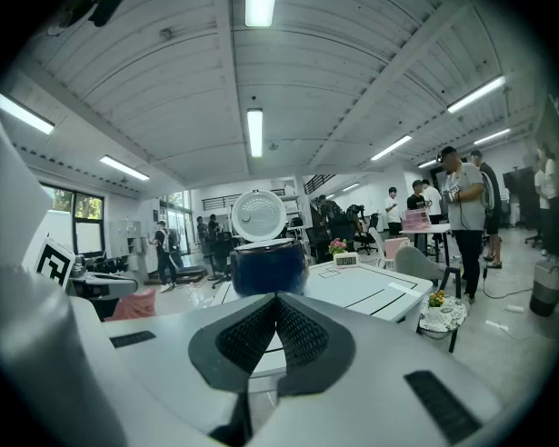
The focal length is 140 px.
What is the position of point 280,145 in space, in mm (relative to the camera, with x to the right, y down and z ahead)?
(22, -1723, 2794)

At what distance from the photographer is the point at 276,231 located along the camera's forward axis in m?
0.66

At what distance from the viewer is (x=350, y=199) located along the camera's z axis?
4.95m

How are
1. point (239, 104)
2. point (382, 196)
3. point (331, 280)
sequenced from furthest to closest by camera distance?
point (382, 196), point (239, 104), point (331, 280)

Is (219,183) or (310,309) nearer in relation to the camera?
(310,309)

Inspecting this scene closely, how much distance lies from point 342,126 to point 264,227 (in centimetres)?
283.6

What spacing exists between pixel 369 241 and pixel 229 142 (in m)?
4.00

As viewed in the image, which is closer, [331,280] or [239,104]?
[331,280]

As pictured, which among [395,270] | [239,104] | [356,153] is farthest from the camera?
[356,153]

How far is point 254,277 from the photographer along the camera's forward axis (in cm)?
39.4

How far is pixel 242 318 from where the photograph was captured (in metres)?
0.07

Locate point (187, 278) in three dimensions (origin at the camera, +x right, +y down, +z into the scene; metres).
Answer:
(-2.354, 1.407, 2.974)

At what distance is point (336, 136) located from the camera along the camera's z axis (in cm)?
259.5

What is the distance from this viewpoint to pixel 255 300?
0.301 ft

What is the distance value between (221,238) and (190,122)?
6.731 ft

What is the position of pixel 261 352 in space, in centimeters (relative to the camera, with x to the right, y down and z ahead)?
(-1.3, 9.6, 7.9)

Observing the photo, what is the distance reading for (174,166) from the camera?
261.6cm

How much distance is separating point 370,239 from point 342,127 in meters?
2.75

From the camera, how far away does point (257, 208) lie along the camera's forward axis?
0.66 m

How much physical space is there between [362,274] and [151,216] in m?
5.23

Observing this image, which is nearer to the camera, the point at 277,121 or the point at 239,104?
the point at 239,104

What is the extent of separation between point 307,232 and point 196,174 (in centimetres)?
325.4

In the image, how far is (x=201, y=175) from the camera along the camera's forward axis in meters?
3.39
